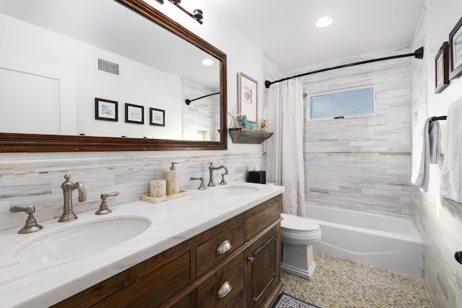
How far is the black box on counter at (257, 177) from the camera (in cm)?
226.9
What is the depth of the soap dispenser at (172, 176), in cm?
136.3
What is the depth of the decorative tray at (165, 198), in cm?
125.9
